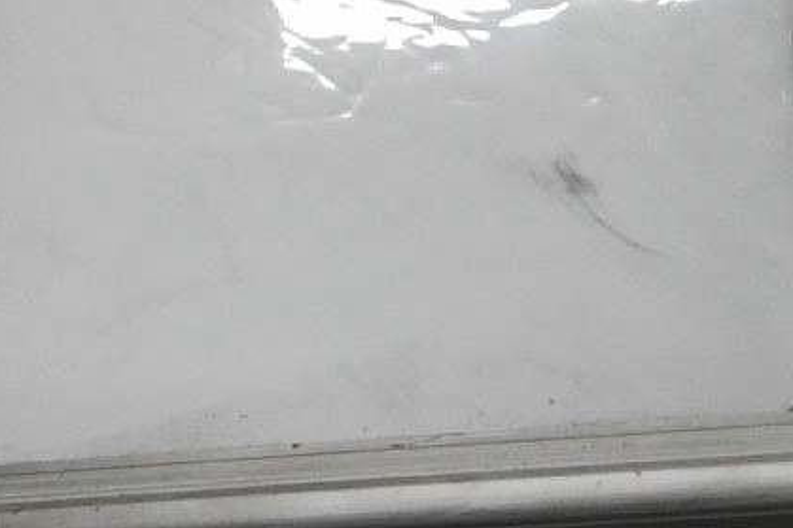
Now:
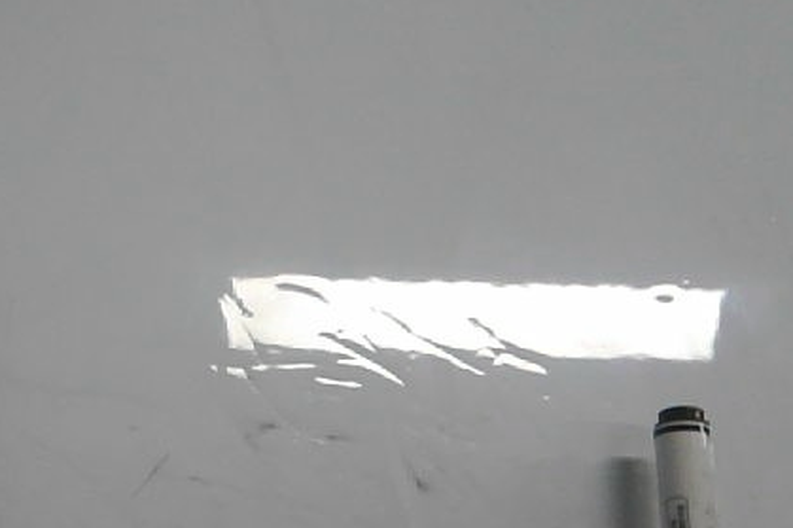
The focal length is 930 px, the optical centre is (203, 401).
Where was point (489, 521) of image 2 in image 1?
out of view
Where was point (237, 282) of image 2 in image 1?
out of view
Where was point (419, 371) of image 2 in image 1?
out of view
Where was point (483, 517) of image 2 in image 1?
out of view
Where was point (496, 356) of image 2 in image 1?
out of view
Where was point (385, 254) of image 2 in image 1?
out of view
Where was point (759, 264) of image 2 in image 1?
out of view
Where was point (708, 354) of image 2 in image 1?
out of view
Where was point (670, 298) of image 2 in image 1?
out of view
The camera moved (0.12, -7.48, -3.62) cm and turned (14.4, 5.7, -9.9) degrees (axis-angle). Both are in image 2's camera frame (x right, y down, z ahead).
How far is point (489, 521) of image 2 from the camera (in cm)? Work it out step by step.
Match in image 1: out of view, so can't triangulate
Depth ~ 27.6 cm
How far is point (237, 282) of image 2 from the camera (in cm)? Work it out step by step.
Match in image 1: out of view, so can't triangulate
Depth ~ 29.6 cm
